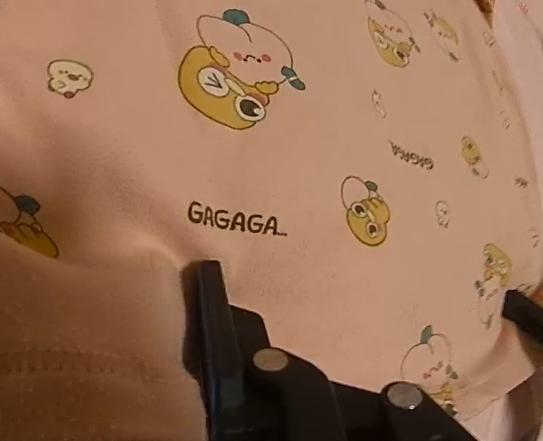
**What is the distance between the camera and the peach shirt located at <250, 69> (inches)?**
roughly 5.6 in

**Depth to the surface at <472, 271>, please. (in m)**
roughly 0.206 m

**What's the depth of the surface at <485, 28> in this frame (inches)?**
roughly 12.5 in

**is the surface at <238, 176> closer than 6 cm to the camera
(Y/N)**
N

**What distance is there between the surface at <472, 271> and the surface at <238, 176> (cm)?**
roughly 14.3 cm

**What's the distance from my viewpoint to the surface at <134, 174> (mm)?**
roughly 108 mm

